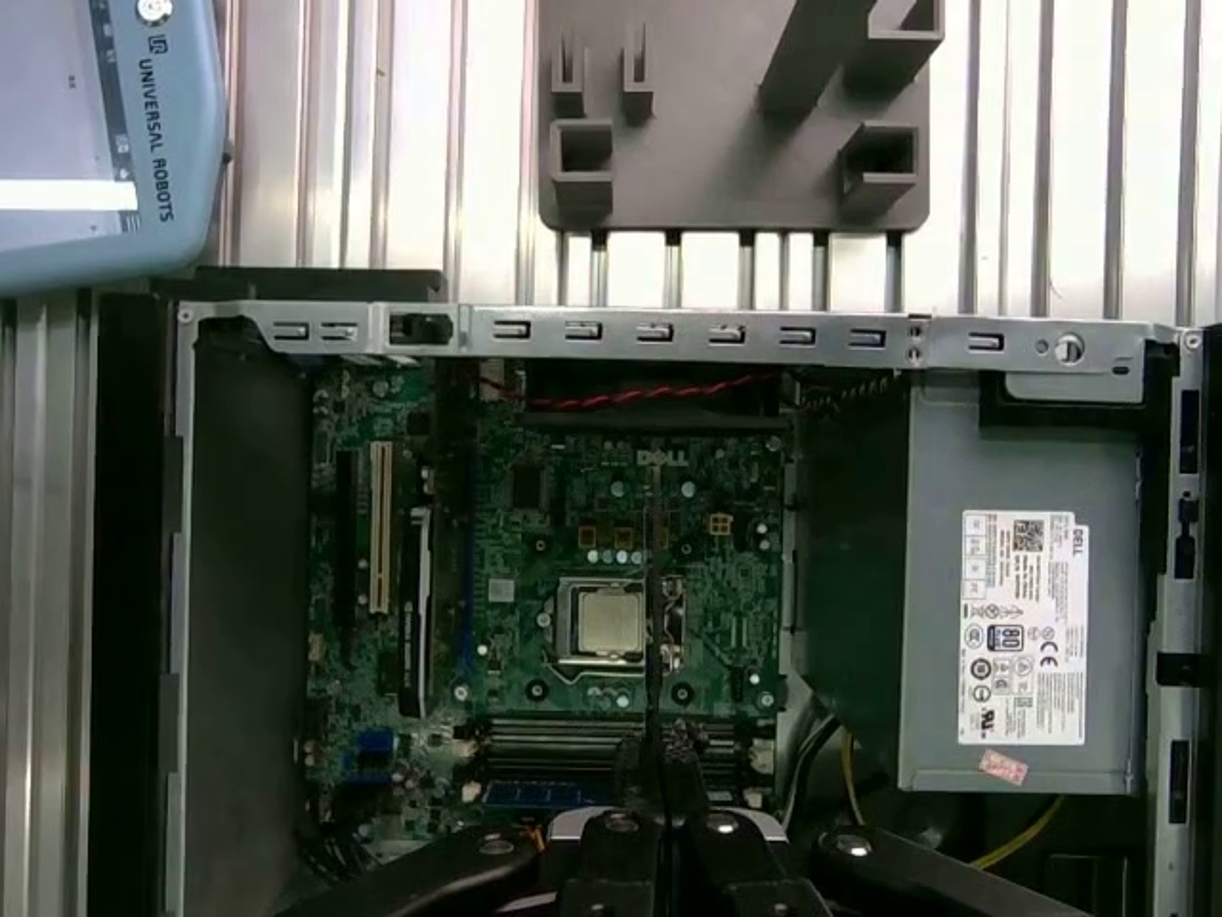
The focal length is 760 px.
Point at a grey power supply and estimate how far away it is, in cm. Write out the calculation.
Location: (1022, 612)
Opposite edges: (969, 384), (969, 789)
Apparent size = 789 - 384 = 405 px
Actual size ≈ 13.4 cm
Depth = focal length × actual size / apparent size = 760 × 13.4 / 405 = 25.1 cm
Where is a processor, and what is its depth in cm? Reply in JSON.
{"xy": [608, 619], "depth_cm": 38.6}
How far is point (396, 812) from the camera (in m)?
0.388
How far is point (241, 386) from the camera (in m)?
0.298
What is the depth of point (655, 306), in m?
0.404
